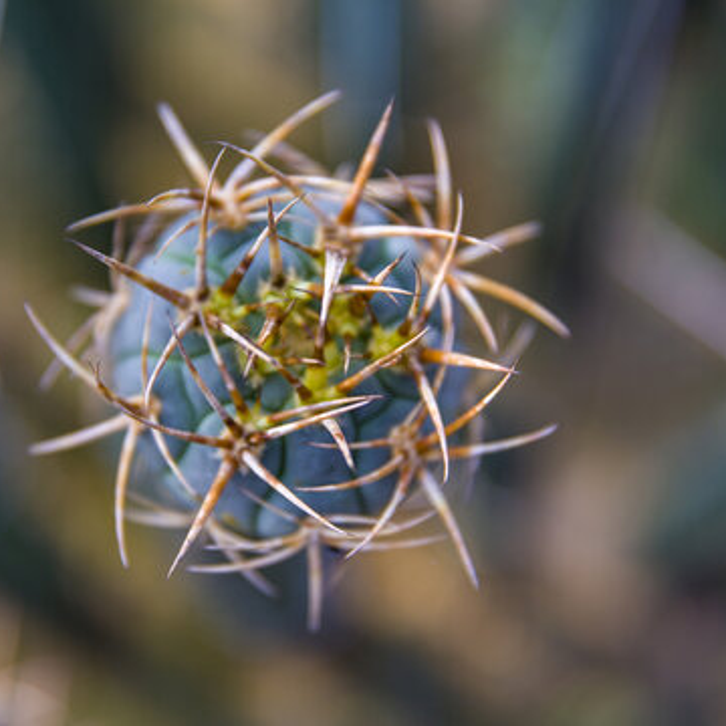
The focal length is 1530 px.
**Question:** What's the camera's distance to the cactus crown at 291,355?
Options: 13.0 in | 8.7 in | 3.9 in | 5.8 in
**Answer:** 8.7 in

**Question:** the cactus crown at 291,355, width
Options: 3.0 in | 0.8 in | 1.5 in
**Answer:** 3.0 in

